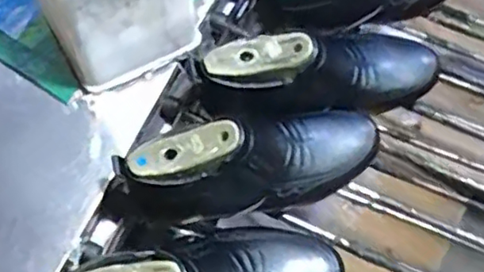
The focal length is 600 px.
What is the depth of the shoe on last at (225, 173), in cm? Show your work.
Opposite edges: (110, 190), (377, 153)
Physical size across the line of sight ≈ 27.7 cm
Apparent size = √((377 − 110)² + (190 − 153)²) = 270 px
Depth = focal length × physical size / apparent size = 600 × 27.7 / 270 = 61.6 cm
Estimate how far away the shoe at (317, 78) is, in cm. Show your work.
Opposite edges: (196, 72), (439, 72)
Physical size across the line of sight ≈ 26.4 cm
Apparent size = 439 − 196 = 243 px
Depth = focal length × physical size / apparent size = 600 × 26.4 / 243 = 65.2 cm
